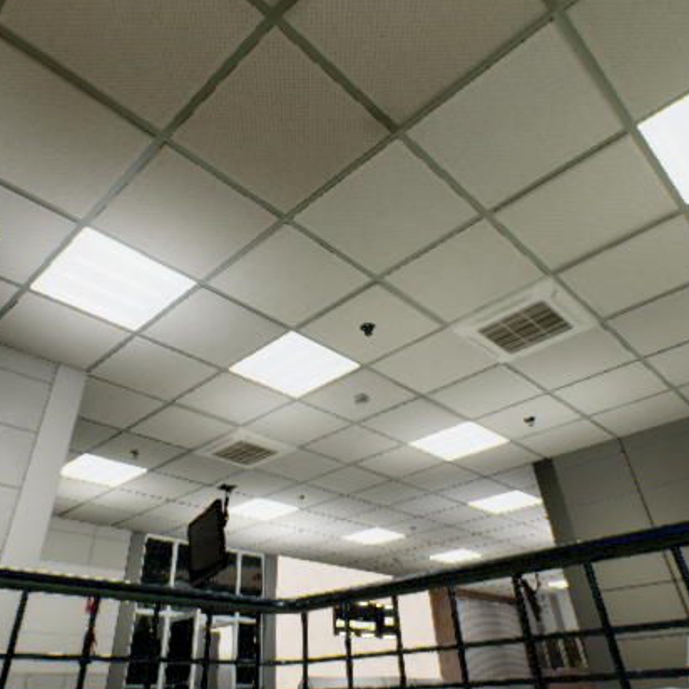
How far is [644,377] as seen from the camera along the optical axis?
611 cm

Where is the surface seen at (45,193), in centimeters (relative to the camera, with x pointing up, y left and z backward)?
(100, 197, -330)

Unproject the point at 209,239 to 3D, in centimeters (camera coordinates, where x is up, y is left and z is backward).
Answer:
(78, 99, -380)

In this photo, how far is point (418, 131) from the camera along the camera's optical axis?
10.3 ft

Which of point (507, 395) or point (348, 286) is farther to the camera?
point (507, 395)

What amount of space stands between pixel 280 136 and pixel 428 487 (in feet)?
23.3

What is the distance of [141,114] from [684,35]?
9.73ft

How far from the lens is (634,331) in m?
5.29

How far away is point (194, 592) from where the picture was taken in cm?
226

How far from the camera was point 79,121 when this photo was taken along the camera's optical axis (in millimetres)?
2869

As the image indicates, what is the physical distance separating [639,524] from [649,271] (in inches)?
157

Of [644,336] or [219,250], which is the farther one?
[644,336]

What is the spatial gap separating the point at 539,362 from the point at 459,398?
1.03 meters

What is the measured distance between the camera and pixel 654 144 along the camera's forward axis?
132 inches

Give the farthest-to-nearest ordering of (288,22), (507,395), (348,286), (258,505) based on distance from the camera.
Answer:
(258,505) → (507,395) → (348,286) → (288,22)

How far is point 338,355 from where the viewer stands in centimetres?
532

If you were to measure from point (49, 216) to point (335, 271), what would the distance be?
6.92ft

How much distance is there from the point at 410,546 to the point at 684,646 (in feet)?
21.3

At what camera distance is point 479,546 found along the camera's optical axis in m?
12.8

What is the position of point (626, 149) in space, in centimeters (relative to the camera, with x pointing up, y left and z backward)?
(125, -177, -337)

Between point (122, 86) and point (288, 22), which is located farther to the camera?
point (122, 86)

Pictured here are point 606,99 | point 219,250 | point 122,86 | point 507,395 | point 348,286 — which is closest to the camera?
point 122,86

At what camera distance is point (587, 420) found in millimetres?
7053
